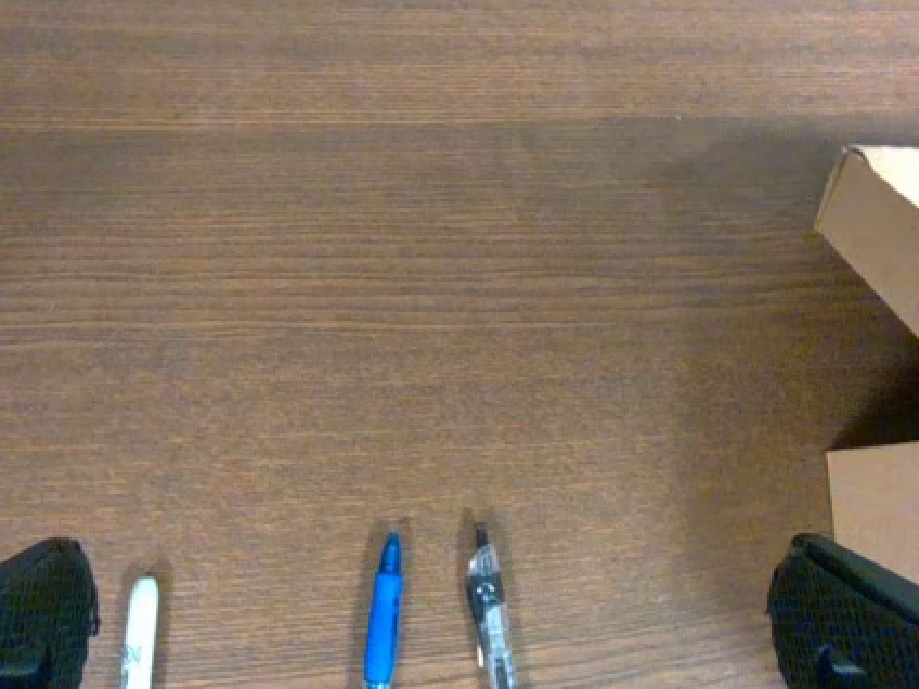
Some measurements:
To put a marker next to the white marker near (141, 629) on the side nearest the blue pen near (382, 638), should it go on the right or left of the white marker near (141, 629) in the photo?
right
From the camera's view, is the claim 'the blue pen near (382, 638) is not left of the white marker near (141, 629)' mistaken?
no
